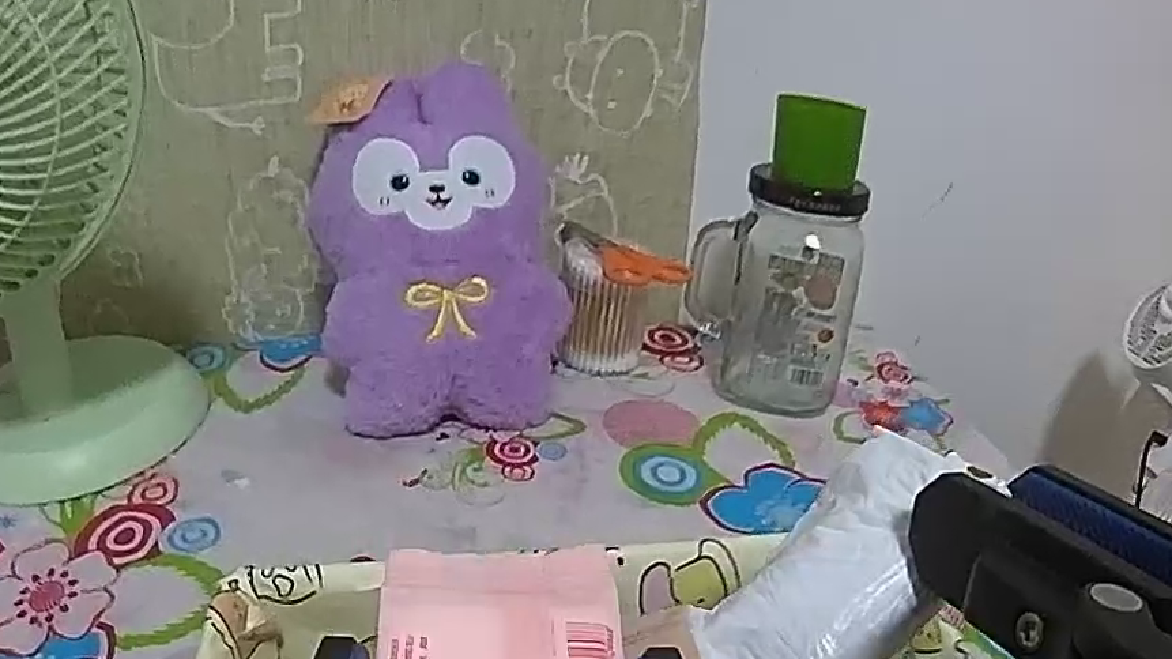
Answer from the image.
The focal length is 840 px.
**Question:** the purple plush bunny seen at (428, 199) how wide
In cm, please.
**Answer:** 11.9 cm.

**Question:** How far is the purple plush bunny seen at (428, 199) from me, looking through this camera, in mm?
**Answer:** 440 mm.

